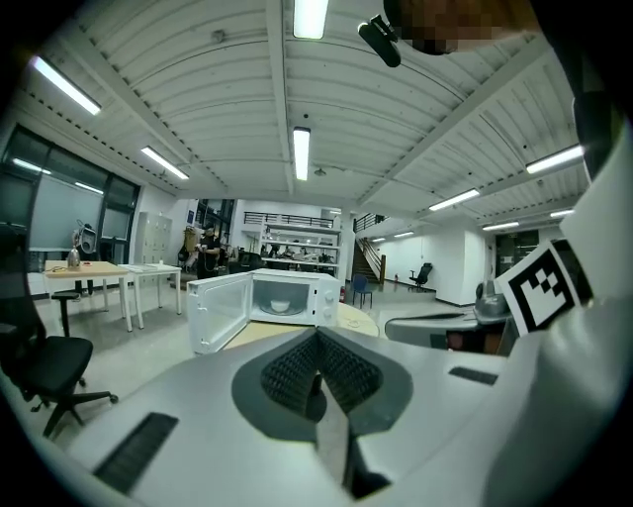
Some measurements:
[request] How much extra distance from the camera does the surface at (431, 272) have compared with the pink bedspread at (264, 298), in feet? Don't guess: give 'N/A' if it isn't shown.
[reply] N/A
